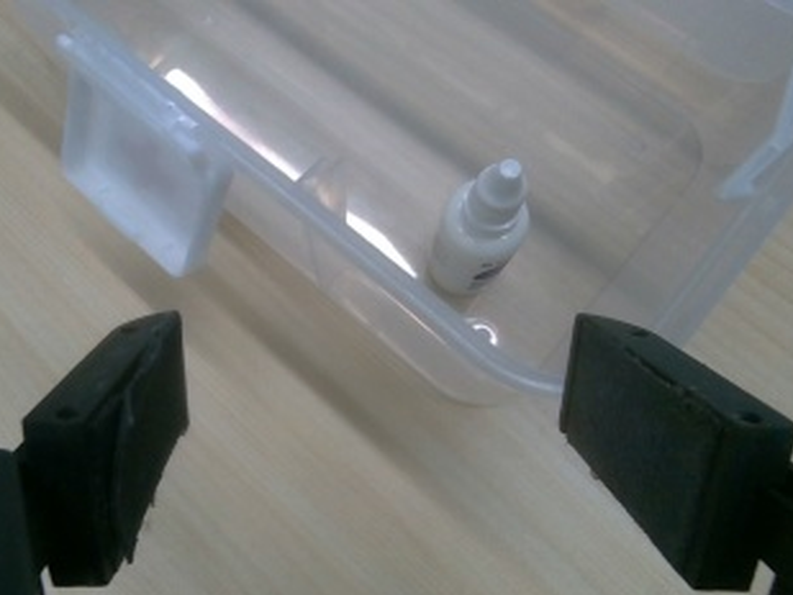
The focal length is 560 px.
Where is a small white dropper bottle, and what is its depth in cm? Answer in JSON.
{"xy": [481, 232], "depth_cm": 18.8}
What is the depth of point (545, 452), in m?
0.23
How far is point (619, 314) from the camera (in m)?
0.24
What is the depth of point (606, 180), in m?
0.26
